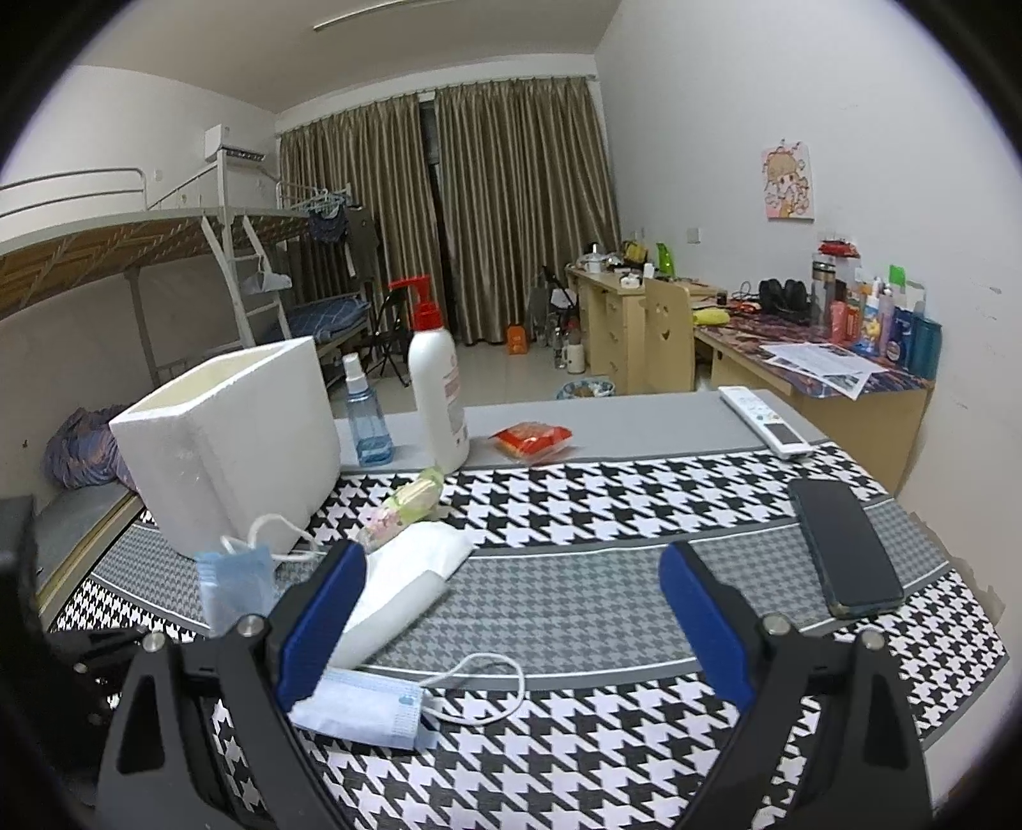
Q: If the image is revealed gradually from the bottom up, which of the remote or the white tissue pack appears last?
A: the remote
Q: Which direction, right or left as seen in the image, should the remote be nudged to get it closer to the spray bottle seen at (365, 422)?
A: left
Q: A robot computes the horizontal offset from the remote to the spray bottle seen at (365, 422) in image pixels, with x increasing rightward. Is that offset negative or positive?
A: negative
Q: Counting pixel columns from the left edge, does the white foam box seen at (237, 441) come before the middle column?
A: yes
